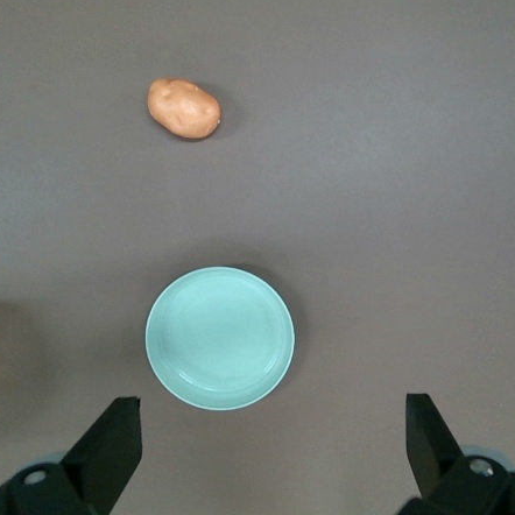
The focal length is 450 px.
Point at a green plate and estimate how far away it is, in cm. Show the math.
Pixel: (218, 337)
Opposite edges: (167, 286), (271, 390)
Span in the image = √((271 - 167)² + (390 - 286)²) = 147 px
Actual span ≈ 19.9 cm
Depth = focal length · actual span / span in the image = 450 · 19.9 / 147 = 60.9 cm
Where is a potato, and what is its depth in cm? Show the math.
Pixel: (185, 108)
Opposite edges: (148, 90), (218, 125)
Span in the image = √((218 - 148)² + (125 - 90)²) = 78 px
Actual span ≈ 9.3 cm
Depth = focal length · actual span / span in the image = 450 · 9.3 / 78 = 53.7 cm
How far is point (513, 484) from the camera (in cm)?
9.4
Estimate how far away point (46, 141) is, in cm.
59.1
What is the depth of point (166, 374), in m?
0.61
